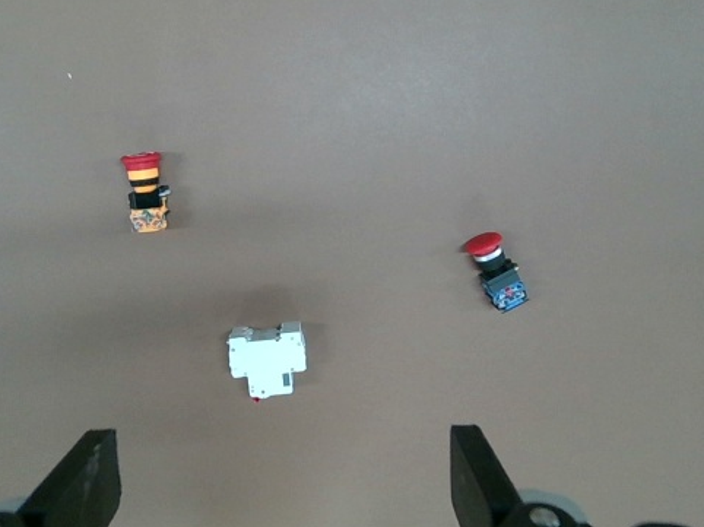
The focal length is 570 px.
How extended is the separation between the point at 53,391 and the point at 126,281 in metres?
0.15

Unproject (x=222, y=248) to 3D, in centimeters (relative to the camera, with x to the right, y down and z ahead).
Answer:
(-13.6, -1.6, 58.6)

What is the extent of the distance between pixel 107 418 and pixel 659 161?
2.146 ft

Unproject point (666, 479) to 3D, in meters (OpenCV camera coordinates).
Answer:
(0.365, 0.250, 0.687)

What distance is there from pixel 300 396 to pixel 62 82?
1.345 ft

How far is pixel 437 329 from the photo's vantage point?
62.5 cm

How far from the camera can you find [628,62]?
0.58m

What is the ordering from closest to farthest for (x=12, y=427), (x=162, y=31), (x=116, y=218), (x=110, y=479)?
(x=110, y=479), (x=162, y=31), (x=116, y=218), (x=12, y=427)

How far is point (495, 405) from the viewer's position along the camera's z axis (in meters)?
0.65

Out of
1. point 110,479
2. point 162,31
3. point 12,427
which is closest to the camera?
point 110,479

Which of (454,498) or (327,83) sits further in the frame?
(327,83)

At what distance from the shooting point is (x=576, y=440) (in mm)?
667

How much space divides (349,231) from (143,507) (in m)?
0.39

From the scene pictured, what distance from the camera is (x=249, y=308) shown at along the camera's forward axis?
1.976 feet

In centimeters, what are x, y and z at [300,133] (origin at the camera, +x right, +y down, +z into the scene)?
(-5.3, -13.3, 56.7)

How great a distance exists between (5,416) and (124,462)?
139 mm

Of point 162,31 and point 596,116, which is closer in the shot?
point 162,31

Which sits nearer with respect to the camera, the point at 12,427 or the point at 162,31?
the point at 162,31

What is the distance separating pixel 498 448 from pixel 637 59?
0.45m

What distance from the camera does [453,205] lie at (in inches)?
23.46

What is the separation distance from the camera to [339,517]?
665mm

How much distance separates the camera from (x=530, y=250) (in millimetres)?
613

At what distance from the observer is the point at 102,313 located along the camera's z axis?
0.59 metres
